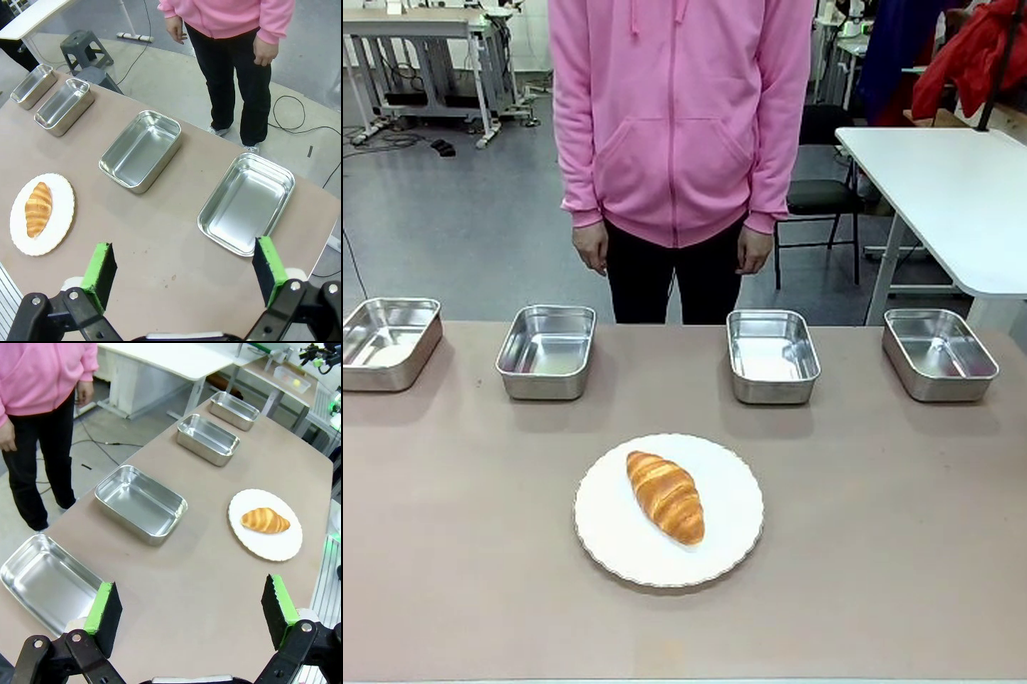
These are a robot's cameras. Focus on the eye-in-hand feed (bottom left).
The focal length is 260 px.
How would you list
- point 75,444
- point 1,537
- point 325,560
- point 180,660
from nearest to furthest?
point 180,660, point 325,560, point 1,537, point 75,444

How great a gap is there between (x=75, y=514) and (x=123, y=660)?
0.320 meters

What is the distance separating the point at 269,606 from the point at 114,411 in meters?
2.384

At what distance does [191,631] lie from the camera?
1.494 ft

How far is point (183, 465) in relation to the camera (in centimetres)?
72.0

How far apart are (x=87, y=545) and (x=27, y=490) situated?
787 millimetres

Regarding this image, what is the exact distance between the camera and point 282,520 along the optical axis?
0.638 meters

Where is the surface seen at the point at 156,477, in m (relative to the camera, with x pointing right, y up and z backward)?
(-0.036, 0.093, -0.667)

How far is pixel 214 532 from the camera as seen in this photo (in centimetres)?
60.6

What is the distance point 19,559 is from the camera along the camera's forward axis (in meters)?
0.419

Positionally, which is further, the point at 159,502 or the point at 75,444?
the point at 75,444

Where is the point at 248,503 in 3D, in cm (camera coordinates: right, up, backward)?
(21.1, 2.6, -67.4)

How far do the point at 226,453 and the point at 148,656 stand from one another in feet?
2.001

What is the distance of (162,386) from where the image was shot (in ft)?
7.479

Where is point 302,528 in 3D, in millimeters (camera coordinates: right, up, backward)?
(389, -42, -690)

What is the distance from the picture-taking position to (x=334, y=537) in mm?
872

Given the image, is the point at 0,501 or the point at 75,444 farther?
the point at 75,444

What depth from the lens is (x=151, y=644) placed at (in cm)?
42.6

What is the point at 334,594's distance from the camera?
0.728 meters

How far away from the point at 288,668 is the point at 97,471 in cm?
186.8

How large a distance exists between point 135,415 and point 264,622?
7.021ft

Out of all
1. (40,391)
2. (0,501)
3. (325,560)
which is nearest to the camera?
(40,391)

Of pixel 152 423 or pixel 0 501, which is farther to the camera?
pixel 152 423
